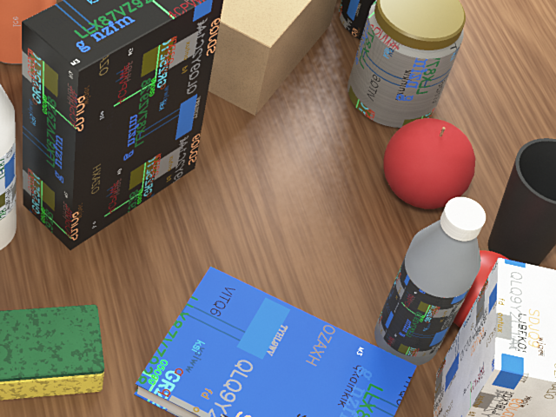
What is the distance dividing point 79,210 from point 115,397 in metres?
0.153

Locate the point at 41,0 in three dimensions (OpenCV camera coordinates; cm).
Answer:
(-20.9, -18.4, 103.9)

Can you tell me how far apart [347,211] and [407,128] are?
0.091 metres

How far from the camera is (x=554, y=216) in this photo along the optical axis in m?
0.960

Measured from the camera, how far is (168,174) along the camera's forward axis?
1017 millimetres

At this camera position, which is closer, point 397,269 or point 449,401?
point 449,401

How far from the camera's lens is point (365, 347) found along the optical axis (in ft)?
3.092

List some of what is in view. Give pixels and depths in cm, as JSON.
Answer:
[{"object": "jar", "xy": [405, 58], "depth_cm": 104.5}, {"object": "box", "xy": [111, 106], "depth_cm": 87.1}]

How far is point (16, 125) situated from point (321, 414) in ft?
1.255

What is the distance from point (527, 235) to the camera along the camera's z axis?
990 millimetres

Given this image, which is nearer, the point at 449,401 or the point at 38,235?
the point at 449,401

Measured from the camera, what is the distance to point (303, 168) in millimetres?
1070

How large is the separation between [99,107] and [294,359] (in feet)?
0.816

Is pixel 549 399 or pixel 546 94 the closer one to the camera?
pixel 549 399

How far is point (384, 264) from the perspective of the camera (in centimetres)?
101.8

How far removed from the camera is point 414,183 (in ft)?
3.336

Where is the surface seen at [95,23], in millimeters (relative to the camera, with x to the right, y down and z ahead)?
(-130, -132, 839)

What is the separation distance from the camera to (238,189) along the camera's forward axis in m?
1.043
